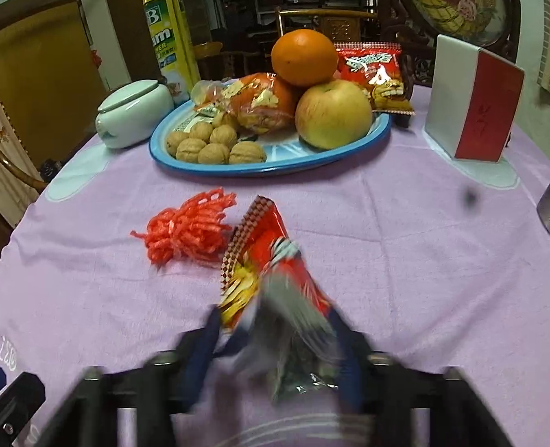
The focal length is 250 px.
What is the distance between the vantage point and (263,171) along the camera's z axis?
0.673 feet

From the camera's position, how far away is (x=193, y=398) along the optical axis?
0.060 metres

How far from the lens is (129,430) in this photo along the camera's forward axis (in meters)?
0.092

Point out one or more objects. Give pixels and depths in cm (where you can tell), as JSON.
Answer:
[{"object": "tabletop", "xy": [415, 263], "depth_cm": 15.2}, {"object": "empty snack wrapper", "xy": [273, 279]}]

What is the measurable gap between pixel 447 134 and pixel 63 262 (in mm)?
452

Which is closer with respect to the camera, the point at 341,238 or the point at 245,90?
the point at 341,238

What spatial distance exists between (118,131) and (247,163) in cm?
24.2

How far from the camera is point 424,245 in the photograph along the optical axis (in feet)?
0.528

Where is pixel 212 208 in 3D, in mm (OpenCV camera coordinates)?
(-39, -10, 152)

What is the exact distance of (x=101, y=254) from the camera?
0.622 feet

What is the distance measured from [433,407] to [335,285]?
9.9 cm

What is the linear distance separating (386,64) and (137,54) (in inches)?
86.21

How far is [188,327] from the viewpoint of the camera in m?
0.139

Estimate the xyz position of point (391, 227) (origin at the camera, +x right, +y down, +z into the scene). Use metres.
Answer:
(0.088, 0.001, 0.175)

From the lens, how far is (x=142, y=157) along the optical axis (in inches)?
11.88

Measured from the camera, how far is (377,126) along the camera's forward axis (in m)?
0.243

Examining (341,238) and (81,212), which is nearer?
(341,238)

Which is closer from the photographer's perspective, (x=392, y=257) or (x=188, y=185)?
(x=392, y=257)
